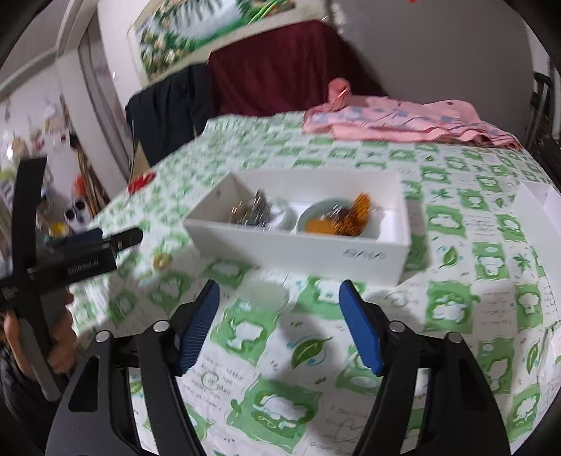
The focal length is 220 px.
(1) which is deeper the spot at pixel (123, 296) or the spot at pixel (220, 153)
Answer in a sentence.
Solution: Of the spot at pixel (123, 296) and the spot at pixel (220, 153), the camera is farther from the spot at pixel (220, 153).
(2) Give the depth of the spot at pixel (436, 259) relative to the camera. Give it in inches. Answer in a sentence.
Solution: The spot at pixel (436, 259) has a depth from the camera of 5.6 in.
(3) What's the distance from my viewpoint to the spot at pixel (313, 250)? Give it in inches. Answer in a sentence.
Solution: The estimated depth of the spot at pixel (313, 250) from the camera is 5.6 in.
(4) From the spot at pixel (292, 324), how far is the spot at pixel (123, 296)? Give it in inches. Answer in a sentence.
Solution: A straight line from the spot at pixel (292, 324) to the spot at pixel (123, 296) would be 7.4 in long.
(5) Measured from the camera, is the spot at pixel (298, 114) farther than the spot at pixel (225, 259)? Yes or no?
Solution: yes
(6) In three-dimensional space, how far apart are the spot at pixel (313, 250) and the spot at pixel (436, 259)? Give it in inches. Answer in a sentence.
Solution: As the crow flies, the spot at pixel (313, 250) to the spot at pixel (436, 259) is 4.2 in.
(7) From where this photo was taken, how far away is the spot at pixel (292, 324)? Give it in inches. Answer in a sentence.
Solution: The z-distance from the camera to the spot at pixel (292, 324) is 5.4 in.
